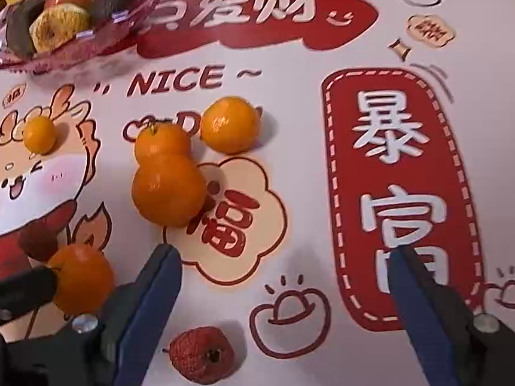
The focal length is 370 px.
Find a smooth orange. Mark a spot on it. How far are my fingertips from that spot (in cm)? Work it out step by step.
Where the fingertips would meet: at (287, 254), depth ~ 12.9 cm
Smooth orange: at (168, 190), depth ~ 20.3 cm
Ahead = object depth - fingertip depth = 20.3 - 12.9 = 7.4 cm
Right of the fingertips ~ -6.8 cm
Down from the fingertips ~ -1.5 cm
Total distance = sqrt(ahead**2 + right**2 + down**2) = sqrt(7.4**2 + (-6.8)**2 + (-1.5)**2) = 10.2 cm
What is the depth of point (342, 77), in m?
0.296
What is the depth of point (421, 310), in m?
0.085
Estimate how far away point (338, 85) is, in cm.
28.9
